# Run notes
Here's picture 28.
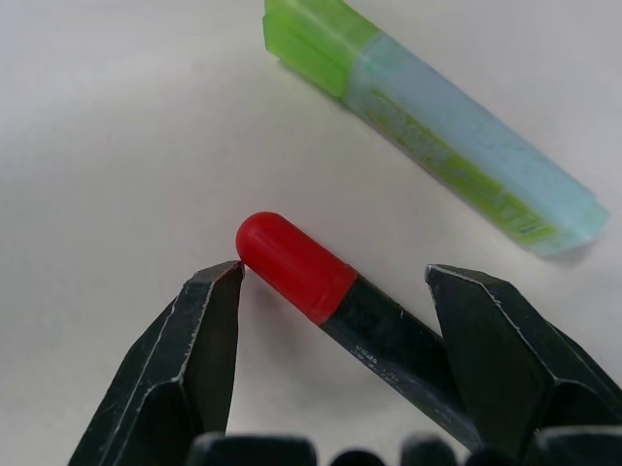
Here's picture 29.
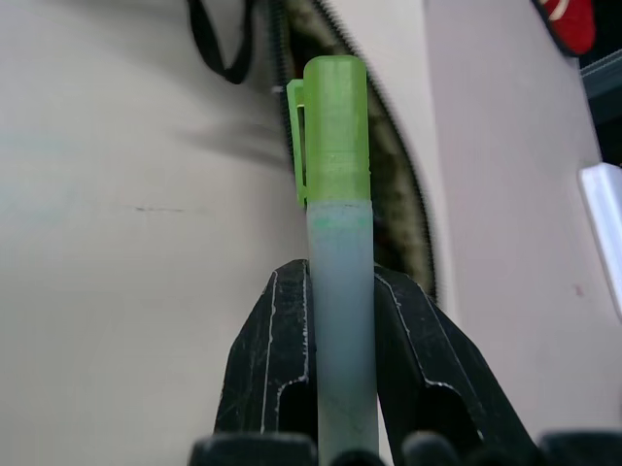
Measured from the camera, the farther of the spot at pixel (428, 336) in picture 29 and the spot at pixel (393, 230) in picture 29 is the spot at pixel (393, 230) in picture 29.
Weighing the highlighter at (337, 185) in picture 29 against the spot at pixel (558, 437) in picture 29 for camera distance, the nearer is the spot at pixel (558, 437) in picture 29.
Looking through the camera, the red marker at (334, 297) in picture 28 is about 4.0 inches away.
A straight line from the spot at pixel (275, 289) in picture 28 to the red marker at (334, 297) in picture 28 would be 0.7 inches long.
